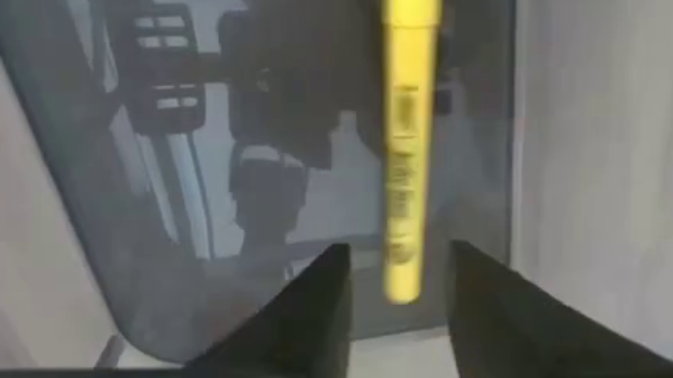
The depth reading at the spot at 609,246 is 15.7 centimeters.
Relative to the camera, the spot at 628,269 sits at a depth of 16.2 centimeters.
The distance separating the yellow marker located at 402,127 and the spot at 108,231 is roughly 8.7 centimeters.
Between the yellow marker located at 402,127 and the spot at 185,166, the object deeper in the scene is the spot at 185,166.
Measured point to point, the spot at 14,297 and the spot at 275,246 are 7.7 centimeters apart.
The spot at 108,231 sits 14.1 centimeters from the camera.
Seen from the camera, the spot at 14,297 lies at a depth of 14.9 centimeters.
